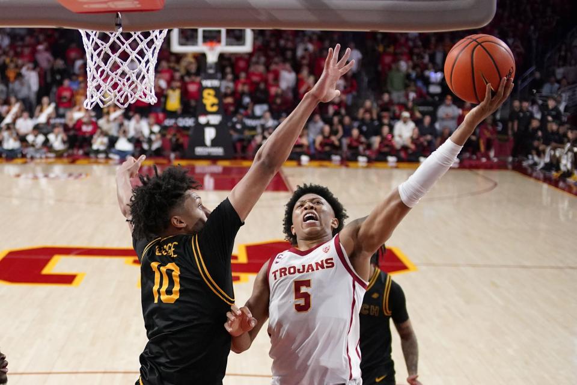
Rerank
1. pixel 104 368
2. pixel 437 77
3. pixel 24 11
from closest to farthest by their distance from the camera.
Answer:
pixel 24 11 < pixel 104 368 < pixel 437 77

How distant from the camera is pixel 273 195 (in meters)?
12.1

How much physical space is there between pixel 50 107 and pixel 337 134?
7047 mm

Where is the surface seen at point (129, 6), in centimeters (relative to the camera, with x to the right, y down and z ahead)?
(-73, -86, 323)

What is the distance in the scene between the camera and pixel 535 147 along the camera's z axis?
54.3 feet

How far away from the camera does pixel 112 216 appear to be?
1025 centimetres

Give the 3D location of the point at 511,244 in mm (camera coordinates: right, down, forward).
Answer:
(2915, 681, 9172)

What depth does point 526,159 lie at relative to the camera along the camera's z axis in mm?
17250

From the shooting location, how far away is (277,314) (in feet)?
10.2

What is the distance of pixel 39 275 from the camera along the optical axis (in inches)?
289

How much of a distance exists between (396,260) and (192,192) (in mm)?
5444

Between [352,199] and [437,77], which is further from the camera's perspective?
[437,77]

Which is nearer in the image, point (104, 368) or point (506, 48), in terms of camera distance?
point (506, 48)

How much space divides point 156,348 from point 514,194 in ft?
36.0

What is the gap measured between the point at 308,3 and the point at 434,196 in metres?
9.28

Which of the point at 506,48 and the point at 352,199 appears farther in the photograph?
the point at 352,199

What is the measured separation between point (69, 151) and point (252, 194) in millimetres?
15104

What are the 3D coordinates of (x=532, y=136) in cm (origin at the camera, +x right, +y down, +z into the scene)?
(593, -137, 1705)

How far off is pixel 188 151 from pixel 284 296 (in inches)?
531

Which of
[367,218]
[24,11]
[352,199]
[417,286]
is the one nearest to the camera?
[367,218]

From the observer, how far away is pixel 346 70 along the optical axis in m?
2.85

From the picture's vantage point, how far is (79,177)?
44.9 feet

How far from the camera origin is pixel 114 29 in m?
3.60
